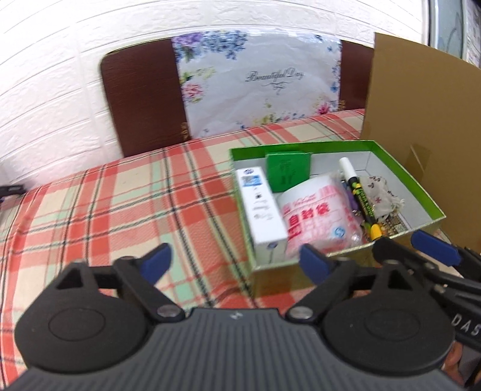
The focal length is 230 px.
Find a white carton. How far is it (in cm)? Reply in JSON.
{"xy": [259, 207], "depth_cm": 22.6}
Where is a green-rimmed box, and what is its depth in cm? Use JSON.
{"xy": [399, 168], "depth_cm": 29.1}
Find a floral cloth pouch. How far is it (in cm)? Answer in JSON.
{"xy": [380, 192], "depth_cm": 25.4}
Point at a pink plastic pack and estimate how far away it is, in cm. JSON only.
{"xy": [315, 217], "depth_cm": 22.9}
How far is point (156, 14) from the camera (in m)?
0.333
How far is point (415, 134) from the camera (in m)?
0.281
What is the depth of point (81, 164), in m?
0.457
